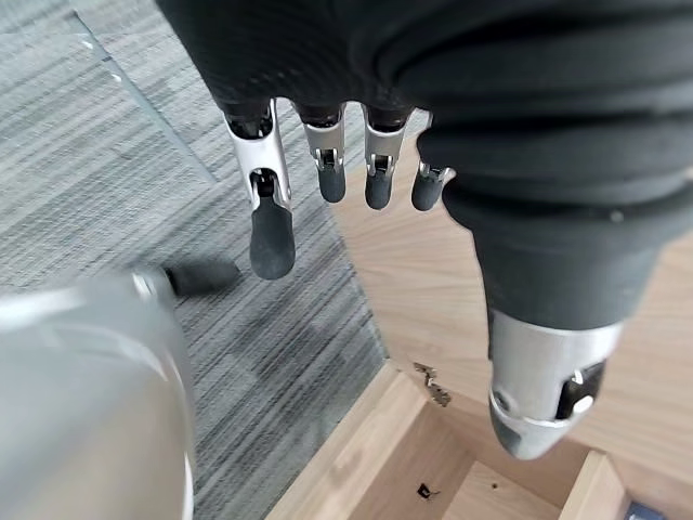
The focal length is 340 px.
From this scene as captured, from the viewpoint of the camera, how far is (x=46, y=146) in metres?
0.486

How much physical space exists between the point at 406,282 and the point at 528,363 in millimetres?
499

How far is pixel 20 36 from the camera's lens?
46.8cm

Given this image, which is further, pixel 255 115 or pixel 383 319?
pixel 383 319

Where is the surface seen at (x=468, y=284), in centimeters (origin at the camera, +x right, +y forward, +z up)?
(15.2, 44.9, -0.7)

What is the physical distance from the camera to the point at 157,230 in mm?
554

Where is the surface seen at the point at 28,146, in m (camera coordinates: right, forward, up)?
(-0.456, 0.477, 0.186)

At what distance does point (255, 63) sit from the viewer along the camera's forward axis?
0.069 metres

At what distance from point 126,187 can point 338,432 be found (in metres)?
0.577

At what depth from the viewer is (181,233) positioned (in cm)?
57.1

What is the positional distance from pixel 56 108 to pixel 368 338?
2.130 ft

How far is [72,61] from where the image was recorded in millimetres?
498

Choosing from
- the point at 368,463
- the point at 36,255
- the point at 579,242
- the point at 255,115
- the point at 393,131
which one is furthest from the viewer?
the point at 368,463

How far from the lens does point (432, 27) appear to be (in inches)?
1.84

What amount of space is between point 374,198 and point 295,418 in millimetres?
589

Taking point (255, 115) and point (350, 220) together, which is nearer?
point (255, 115)

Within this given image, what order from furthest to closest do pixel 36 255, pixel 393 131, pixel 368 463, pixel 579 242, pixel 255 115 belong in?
pixel 368 463, pixel 36 255, pixel 393 131, pixel 255 115, pixel 579 242

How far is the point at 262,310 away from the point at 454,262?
36.6 cm

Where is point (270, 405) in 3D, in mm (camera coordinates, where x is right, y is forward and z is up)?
(-158, 649, -240)

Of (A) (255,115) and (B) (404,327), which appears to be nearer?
(A) (255,115)

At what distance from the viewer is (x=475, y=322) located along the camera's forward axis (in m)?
0.472

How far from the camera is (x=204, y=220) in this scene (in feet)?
1.930

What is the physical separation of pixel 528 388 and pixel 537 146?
0.051 m
